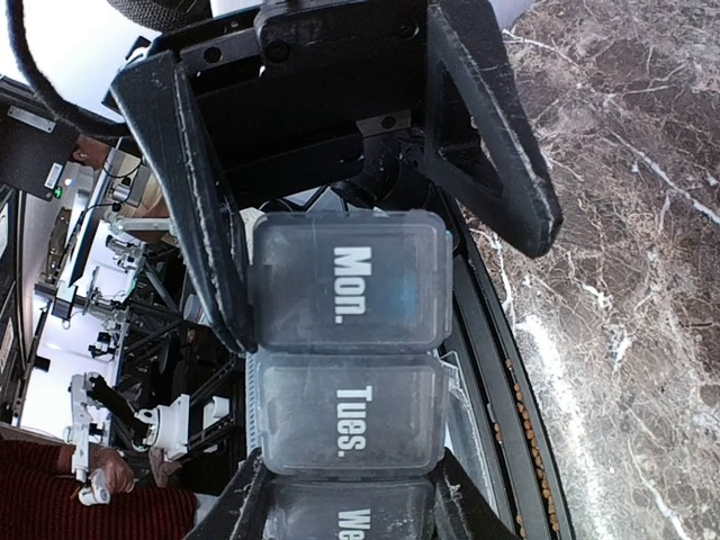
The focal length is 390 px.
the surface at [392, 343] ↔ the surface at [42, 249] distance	525.9 centimetres
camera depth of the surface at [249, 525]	6.6 centimetres
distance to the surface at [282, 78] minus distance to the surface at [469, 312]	-25.2 centimetres
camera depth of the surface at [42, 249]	370.6 centimetres
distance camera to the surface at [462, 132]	12.3 centimetres
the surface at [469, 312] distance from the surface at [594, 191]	16.4 centimetres
